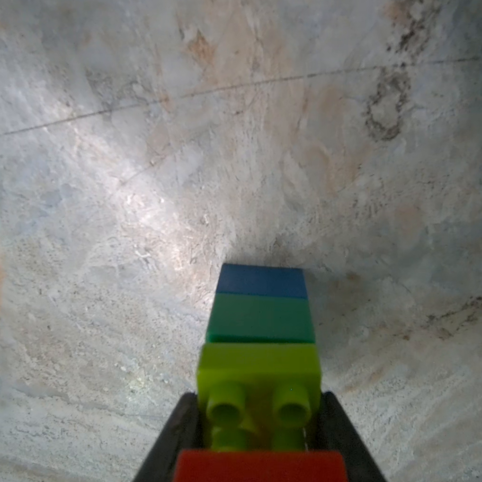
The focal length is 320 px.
tool tip to the lime green lego brick at (258,382) = 2.2 centimeters
